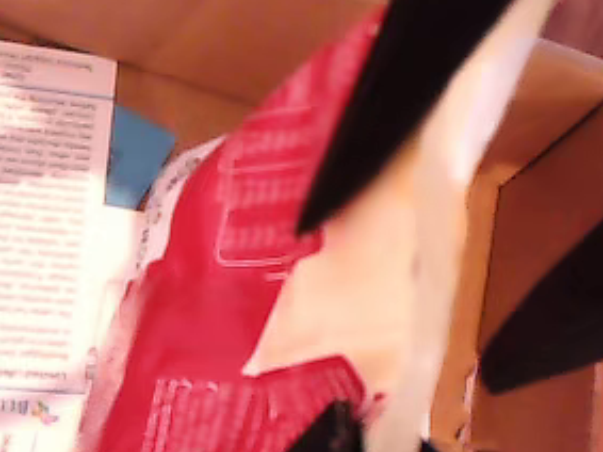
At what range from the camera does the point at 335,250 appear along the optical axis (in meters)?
0.125

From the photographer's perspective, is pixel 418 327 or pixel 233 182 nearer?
pixel 418 327

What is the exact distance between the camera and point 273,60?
245 millimetres

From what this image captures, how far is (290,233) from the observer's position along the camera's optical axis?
136 millimetres

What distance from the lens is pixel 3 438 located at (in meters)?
0.224

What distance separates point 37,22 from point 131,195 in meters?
0.051

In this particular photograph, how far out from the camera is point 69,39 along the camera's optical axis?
25.7 centimetres

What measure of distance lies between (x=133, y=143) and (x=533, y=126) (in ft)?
0.343

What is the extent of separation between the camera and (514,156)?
260 mm

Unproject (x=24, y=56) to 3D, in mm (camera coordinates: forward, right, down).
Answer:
(255, -73, -44)

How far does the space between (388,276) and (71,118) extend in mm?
162

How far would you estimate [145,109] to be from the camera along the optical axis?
25.9cm

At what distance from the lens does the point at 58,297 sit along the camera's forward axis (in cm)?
23.8

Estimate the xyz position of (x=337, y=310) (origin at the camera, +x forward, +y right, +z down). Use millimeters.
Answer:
(119, 4, 10)

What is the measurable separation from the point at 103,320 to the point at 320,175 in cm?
12.1

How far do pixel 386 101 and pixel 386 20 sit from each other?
0.034ft

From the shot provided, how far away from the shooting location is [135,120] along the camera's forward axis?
257mm

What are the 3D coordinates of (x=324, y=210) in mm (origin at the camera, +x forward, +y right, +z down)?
(132, 3, -2)

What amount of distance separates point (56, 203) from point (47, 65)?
3.9 centimetres
